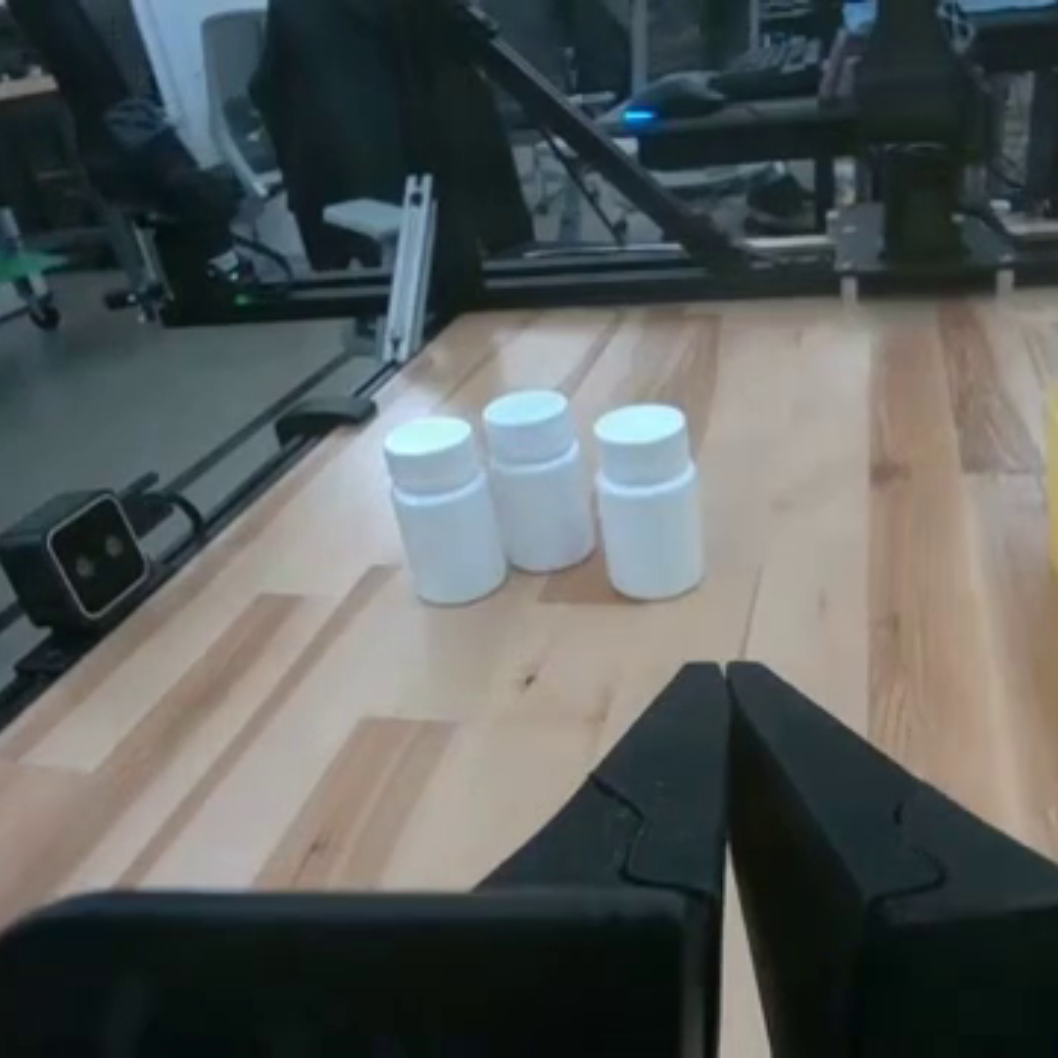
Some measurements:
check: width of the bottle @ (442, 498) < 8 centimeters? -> Yes.
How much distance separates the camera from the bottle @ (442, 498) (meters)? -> 0.375 meters or so.
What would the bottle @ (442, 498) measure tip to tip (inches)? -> Around 3.0 inches, longest side.
